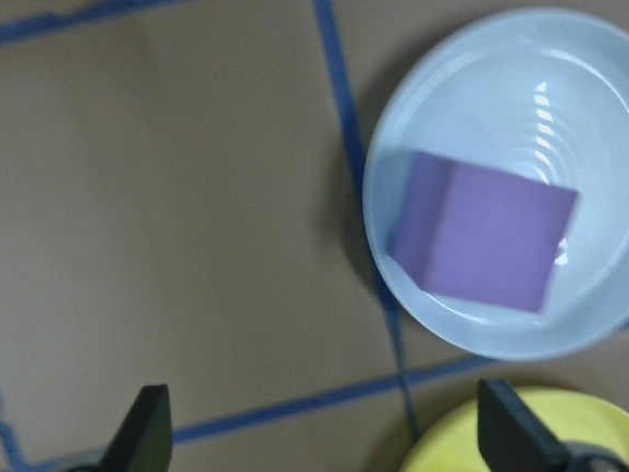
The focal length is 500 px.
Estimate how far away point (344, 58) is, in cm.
27.5
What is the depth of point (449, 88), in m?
0.278
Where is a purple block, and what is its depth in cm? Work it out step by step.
Position in the image: (480, 232)
Edges: (401, 215), (555, 254)
Size in the image = √((555 - 401)² + (254 - 215)²) = 159 px
Real size ≈ 7.8 cm
Depth = focal length · real size / size in the image = 500 · 7.8 / 159 = 24.5 cm
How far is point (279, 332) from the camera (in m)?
0.303
